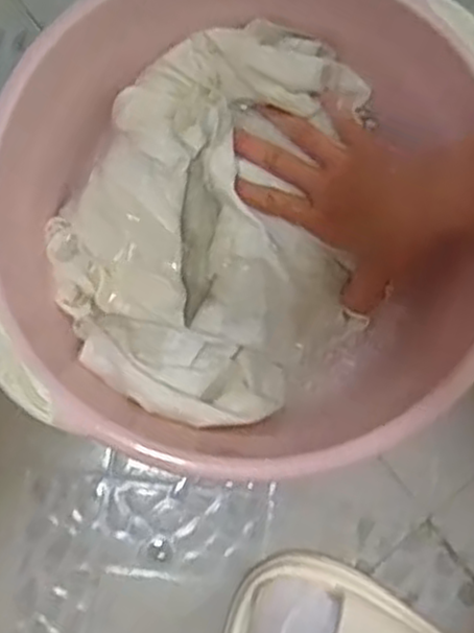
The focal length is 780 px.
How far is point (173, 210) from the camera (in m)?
0.477
